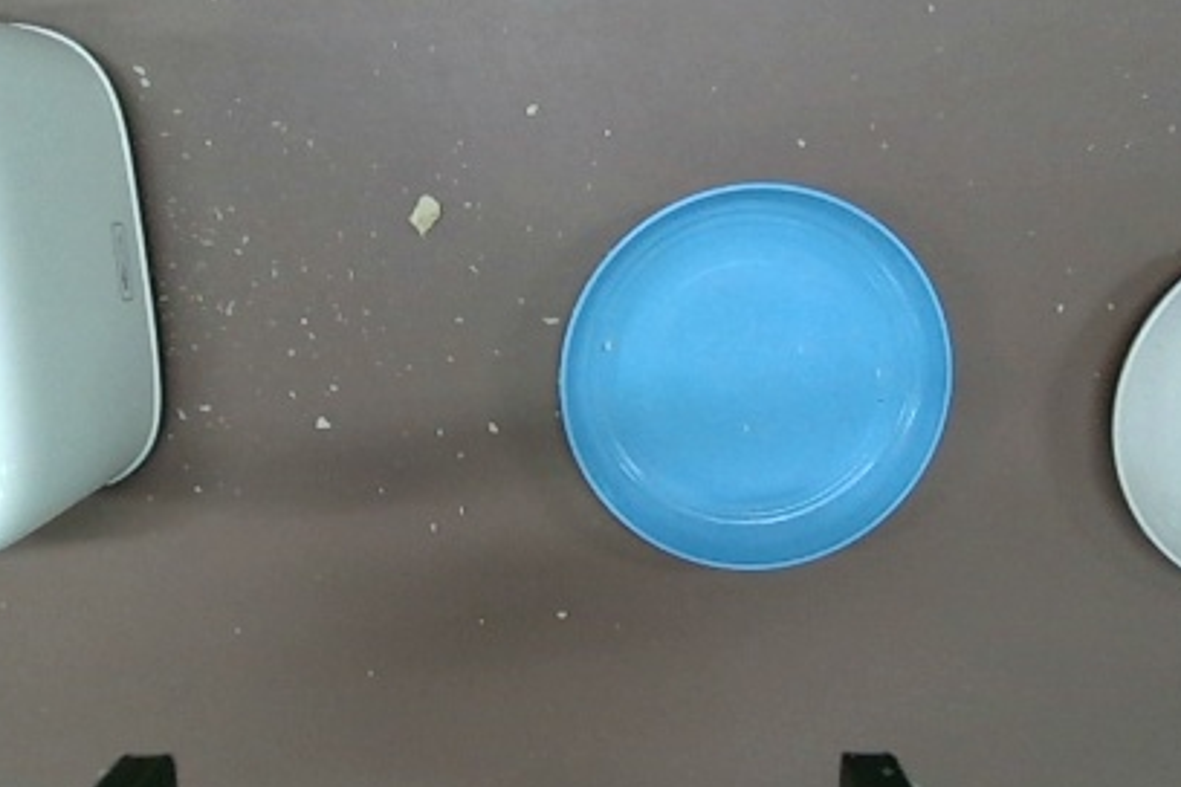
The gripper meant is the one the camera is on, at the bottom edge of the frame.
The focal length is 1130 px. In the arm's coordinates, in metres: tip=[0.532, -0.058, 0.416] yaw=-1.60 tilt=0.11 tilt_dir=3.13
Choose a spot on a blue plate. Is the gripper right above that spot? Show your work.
Blue plate: at (756, 363)
Going straight down, the gripper lands at: (560, 316)
Gap right in the picture ~ 0.101 m
Gap up in the picture ~ -0.025 m
Picture right, in the arm's axes = (cos(yaw), sin(yaw)) = (cos(-1.60), sin(-1.60)) = (-0.029, -1.000)
Picture up, in the arm's axes = (-sin(yaw), cos(yaw)) = (1.000, -0.029)
Move = gap right * picture right + gap up * picture up = 0.101 * (-0.029, -1.000) + (-0.025) * (1.000, -0.029) = (-0.028, -0.100) m
Goal = tip + move = (0.532, -0.058) + (-0.028, -0.100) = (0.504, -0.158) m
Distance to move = sqrt((-0.028)**2 + (-0.100)**2) = 0.104 m
Lined up (within 0.02 m)? 0.104 >= 0.02, so no
